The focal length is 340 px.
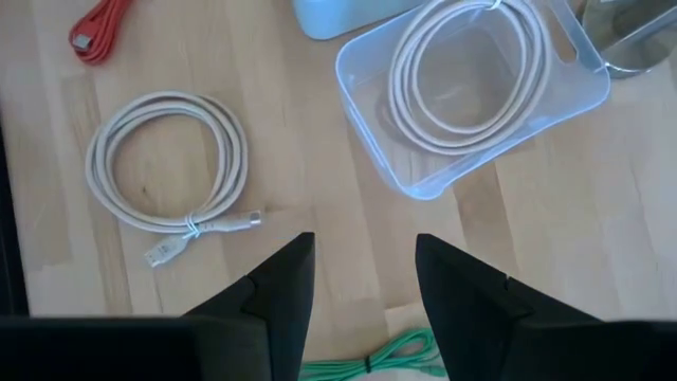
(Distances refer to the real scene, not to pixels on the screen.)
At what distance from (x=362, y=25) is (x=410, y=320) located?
0.980 feet

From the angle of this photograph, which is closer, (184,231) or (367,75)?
(184,231)

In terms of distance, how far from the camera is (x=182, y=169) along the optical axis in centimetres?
33.7

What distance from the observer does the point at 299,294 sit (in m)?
0.08

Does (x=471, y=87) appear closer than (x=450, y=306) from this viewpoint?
No

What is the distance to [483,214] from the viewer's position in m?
0.35

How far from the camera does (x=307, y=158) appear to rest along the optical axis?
343 millimetres

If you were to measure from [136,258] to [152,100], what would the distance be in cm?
15.3

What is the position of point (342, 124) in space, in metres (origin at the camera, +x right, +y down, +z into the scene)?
(0.005, -0.065, 0.347)

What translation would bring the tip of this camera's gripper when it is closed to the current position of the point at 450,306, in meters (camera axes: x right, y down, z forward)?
(0.017, 0.010, -0.026)

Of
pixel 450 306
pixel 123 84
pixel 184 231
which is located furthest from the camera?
pixel 123 84

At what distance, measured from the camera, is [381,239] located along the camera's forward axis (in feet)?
1.12

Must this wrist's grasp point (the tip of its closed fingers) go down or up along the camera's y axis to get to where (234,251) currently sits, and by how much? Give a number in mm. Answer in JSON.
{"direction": "down", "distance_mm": 43}

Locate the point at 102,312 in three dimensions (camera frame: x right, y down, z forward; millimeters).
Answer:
(-224, 119, 326)

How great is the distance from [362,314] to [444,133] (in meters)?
0.20

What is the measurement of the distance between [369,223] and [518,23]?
0.22 m

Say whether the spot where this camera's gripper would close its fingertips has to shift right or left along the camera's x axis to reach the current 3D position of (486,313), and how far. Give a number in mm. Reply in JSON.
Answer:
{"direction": "right", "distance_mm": 19}

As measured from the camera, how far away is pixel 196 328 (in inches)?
1.38

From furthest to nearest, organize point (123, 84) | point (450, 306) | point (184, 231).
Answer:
1. point (123, 84)
2. point (184, 231)
3. point (450, 306)

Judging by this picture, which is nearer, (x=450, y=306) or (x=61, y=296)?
(x=450, y=306)

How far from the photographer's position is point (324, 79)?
1.144 feet

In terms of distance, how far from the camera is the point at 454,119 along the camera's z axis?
352 mm

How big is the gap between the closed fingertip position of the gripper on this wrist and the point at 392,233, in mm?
239

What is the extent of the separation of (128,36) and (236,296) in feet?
1.24

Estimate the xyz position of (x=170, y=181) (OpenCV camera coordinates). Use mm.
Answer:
(-163, -7, 336)

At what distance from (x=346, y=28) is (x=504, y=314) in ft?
1.09

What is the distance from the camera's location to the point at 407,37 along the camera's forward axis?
28.6 centimetres
